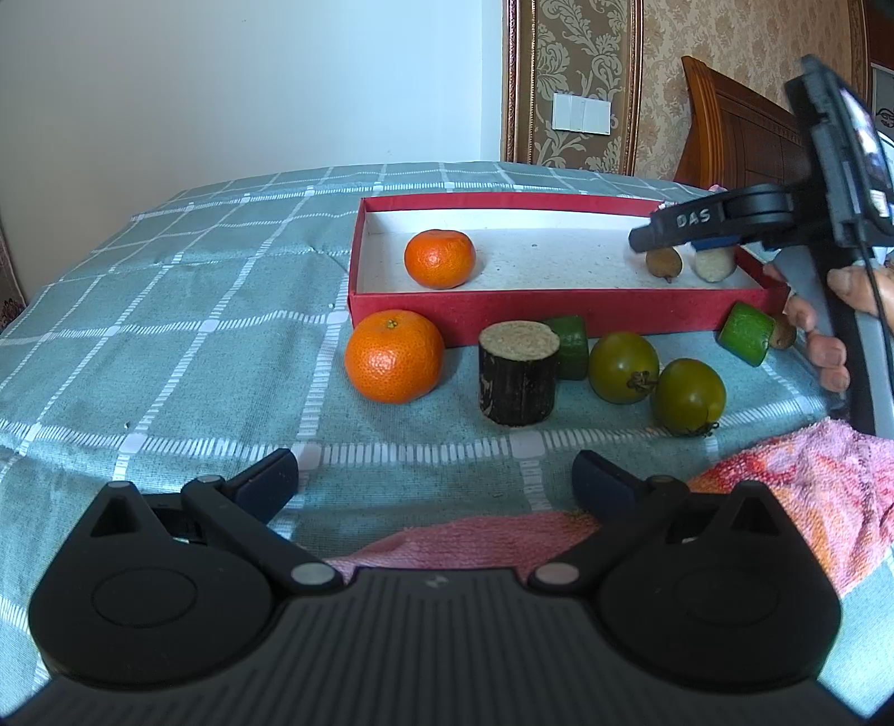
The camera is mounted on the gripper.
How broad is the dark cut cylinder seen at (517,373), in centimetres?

Approx. 3 centimetres

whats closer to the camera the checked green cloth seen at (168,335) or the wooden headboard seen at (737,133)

The checked green cloth

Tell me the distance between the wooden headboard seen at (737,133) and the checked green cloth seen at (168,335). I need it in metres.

Approx. 1.50 metres

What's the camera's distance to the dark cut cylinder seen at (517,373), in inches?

Approx. 6 inches

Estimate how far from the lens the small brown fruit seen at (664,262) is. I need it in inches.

Approx. 11 inches

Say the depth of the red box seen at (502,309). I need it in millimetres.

Approx. 204 millimetres

